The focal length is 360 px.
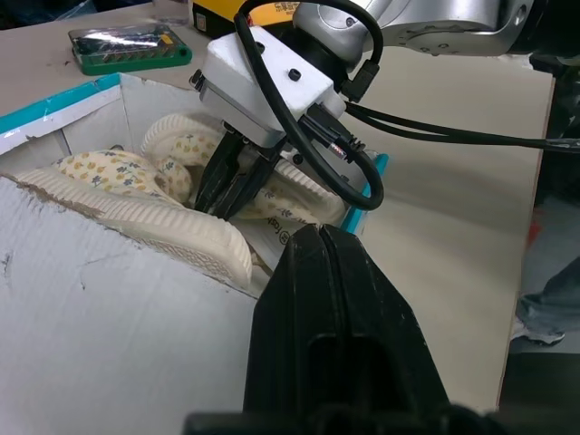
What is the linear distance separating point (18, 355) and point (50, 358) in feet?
0.05

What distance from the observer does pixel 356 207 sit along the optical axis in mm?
142

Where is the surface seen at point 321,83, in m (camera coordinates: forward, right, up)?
(0.169, 0.015, 0.065)

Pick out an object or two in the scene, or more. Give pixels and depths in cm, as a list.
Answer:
- shoes (182,154): 23.3 cm

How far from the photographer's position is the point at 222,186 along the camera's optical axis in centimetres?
22.1

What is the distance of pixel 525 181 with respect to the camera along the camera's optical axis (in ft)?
1.20

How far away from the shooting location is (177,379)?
0.389ft

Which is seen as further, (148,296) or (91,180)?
(91,180)

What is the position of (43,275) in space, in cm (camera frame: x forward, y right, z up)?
(12.8, -9.0, -2.0)

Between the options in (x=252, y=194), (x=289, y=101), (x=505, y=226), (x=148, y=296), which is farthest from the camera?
(x=505, y=226)

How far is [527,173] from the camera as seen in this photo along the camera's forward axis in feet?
1.24

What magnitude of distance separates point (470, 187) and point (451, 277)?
0.412 feet

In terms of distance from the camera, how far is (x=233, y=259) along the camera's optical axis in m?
0.13

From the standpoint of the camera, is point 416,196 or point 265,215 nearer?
point 265,215

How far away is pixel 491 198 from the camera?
13.32 inches

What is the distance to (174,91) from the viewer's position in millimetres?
263

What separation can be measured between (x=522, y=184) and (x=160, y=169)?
0.35 meters

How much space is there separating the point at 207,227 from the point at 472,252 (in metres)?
0.23
